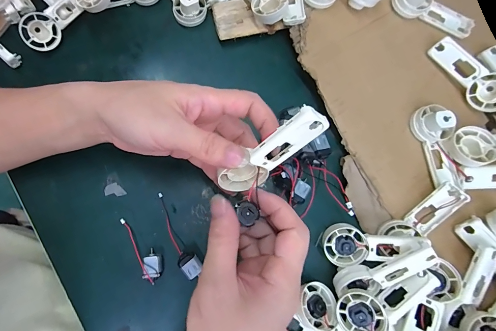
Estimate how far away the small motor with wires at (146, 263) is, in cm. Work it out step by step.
Opposite edges: (126, 220), (151, 284)
Physical size: about 7.0 cm
Apparent size = sqrt((151 - 126)^2 + (284 - 220)^2) = 69 px
Focal length: about 290 px
Distance from the camera = focal length * physical size / apparent size = 290 * 7.0 / 69 = 29.4 cm
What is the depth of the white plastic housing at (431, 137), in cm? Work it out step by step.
Opposite edges: (431, 104), (440, 186)
Physical size: about 8.4 cm
Apparent size = sqrt((440 - 431)^2 + (186 - 104)^2) = 82 px
Distance from the camera = focal length * physical size / apparent size = 290 * 8.4 / 82 = 29.7 cm
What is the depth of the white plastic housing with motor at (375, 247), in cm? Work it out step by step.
Opposite edges: (321, 244), (430, 244)
Physical size: about 10.5 cm
Apparent size = 430 - 321 = 109 px
Distance from the camera = focal length * physical size / apparent size = 290 * 10.5 / 109 = 27.9 cm
